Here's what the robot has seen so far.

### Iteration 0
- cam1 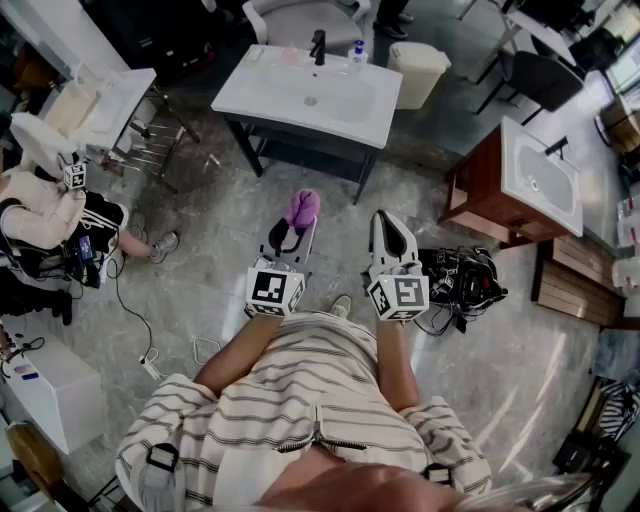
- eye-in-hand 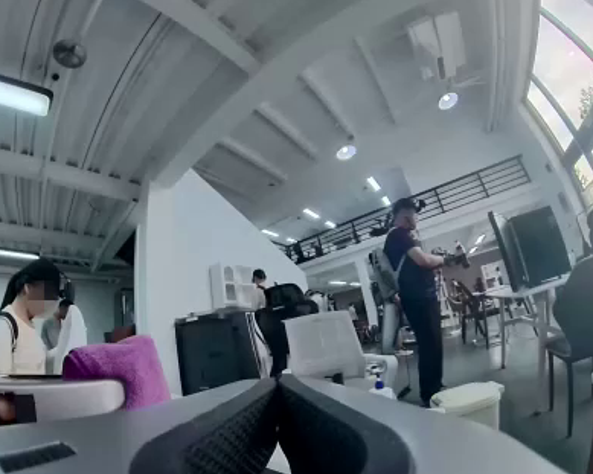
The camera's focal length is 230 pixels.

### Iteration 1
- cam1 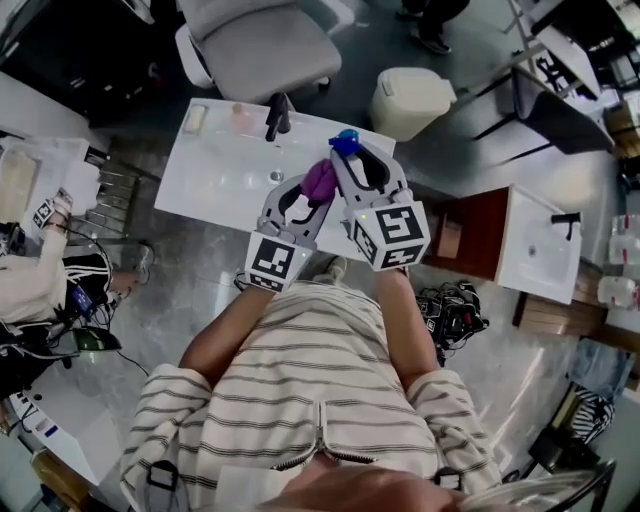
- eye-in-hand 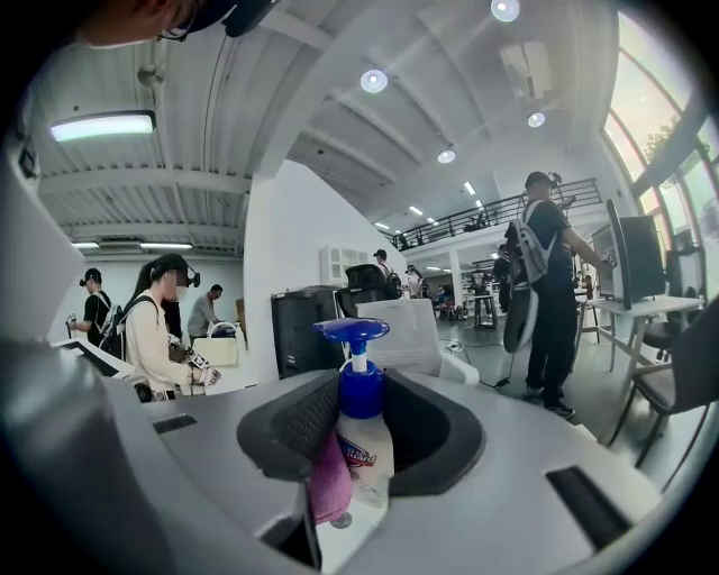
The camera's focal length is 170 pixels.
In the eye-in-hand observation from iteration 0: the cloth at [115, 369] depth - 0.1m
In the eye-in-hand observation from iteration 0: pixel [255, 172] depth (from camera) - 6.9m
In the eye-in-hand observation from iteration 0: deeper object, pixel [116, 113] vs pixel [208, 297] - pixel [208, 297]
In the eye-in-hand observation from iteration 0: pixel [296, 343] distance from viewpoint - 1.3m
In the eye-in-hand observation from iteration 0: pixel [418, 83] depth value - 4.8m
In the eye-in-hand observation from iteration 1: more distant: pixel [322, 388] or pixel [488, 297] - pixel [488, 297]
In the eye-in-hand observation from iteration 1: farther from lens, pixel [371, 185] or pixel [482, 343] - pixel [371, 185]
